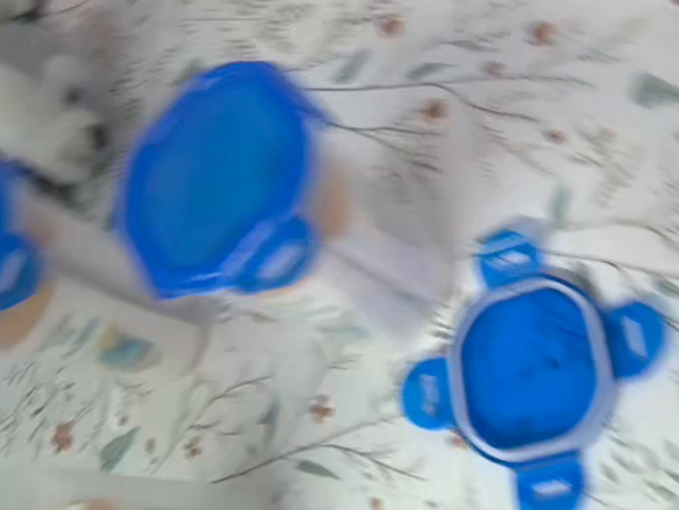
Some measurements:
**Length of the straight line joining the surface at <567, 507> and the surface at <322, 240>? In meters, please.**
0.156 meters.

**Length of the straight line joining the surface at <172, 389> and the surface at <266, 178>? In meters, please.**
0.237 meters.

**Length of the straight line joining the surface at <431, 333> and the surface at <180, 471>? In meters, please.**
0.172 meters.

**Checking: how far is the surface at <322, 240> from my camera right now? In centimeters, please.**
26.6 centimeters.

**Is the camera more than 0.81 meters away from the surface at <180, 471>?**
No.

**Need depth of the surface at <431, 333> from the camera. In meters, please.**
0.364 meters.

